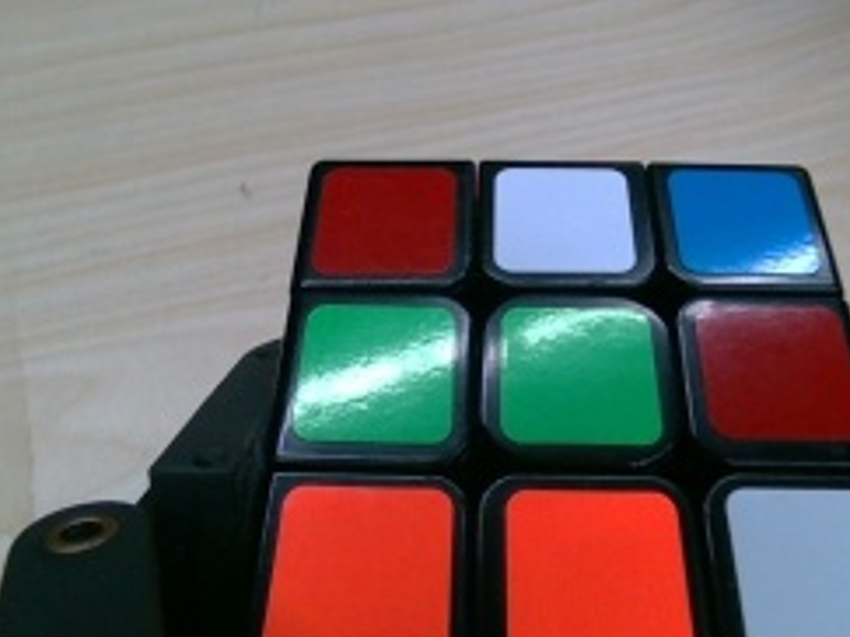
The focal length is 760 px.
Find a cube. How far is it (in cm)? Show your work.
Position in the image: (589, 439)
Opposite edges: (498, 374), (659, 374)
Span in pixels = 659 − 498 = 161 px
True span ≈ 1.6 cm
Distance from the camera = focal length × true span ÷ span in pixels = 760 × 1.6 ÷ 161 = 7.6 cm
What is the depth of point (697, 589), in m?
0.065
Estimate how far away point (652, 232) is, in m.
0.087
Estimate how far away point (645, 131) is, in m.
0.213
